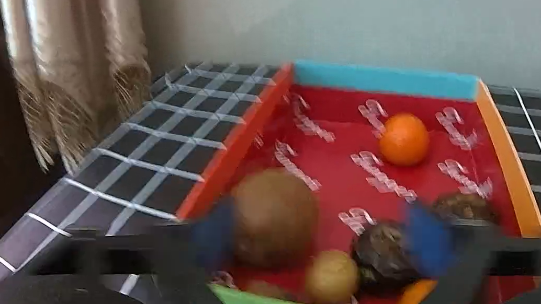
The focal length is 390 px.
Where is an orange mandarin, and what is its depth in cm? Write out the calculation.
Position in the image: (404, 139)
Endpoints: (404, 113), (404, 167)
Apparent size = 167 - 113 = 54 px
Physical size ≈ 4.2 cm
Depth = focal length × physical size / apparent size = 390 × 4.2 / 54 = 30.3 cm
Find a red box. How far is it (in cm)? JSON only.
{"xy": [507, 148], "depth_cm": 22.9}
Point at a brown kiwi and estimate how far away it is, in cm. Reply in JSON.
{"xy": [275, 220], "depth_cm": 19.2}
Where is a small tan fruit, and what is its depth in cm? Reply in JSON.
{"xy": [333, 277], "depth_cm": 17.8}
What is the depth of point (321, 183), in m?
0.283
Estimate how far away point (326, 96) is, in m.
0.353
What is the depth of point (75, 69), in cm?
45.1
